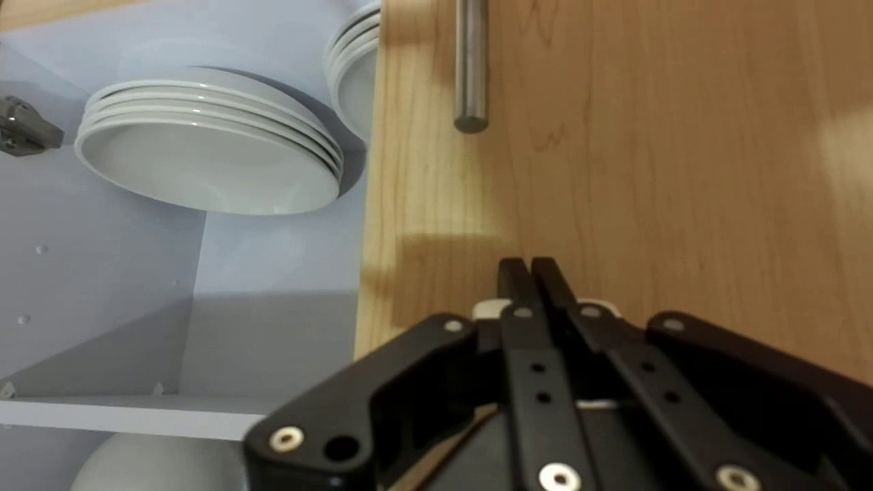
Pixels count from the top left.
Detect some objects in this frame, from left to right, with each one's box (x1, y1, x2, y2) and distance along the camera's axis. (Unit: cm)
- metal cabinet hinge: [0, 96, 64, 157]; 45.4 cm
- white plate: [75, 113, 339, 215]; 47.4 cm
- white plate: [79, 99, 342, 179]; 40.7 cm
- white plate: [84, 87, 344, 162]; 43.6 cm
- white plate: [86, 67, 327, 133]; 41.8 cm
- white plate: [323, 13, 381, 76]; 36.7 cm
- white plate: [329, 33, 379, 143]; 40.7 cm

